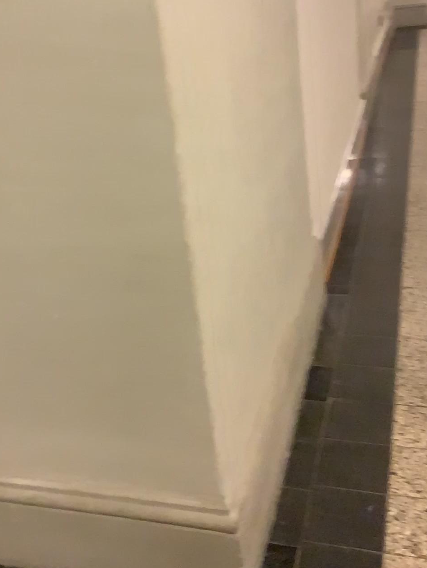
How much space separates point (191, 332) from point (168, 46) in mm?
575

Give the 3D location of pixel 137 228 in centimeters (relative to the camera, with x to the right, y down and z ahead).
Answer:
(-14, -11, 137)

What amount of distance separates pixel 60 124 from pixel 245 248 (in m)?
0.84

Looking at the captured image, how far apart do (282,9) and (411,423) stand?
5.39ft

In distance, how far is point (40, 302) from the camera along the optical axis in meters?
1.51

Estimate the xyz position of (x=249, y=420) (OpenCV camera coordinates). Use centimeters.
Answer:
(10, 37, 201)

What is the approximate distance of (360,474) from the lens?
2.06m

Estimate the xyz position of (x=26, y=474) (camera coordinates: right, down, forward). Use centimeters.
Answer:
(-45, 46, 177)

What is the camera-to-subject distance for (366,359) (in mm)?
2545

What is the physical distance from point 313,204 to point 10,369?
2328 millimetres

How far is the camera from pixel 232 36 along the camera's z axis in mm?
1911

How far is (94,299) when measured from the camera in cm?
147

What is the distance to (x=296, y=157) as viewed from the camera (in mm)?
2978

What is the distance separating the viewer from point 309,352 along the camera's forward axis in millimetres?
2642

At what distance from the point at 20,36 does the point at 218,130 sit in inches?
25.0

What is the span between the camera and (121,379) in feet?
5.10

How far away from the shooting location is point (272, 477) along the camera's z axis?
209 cm
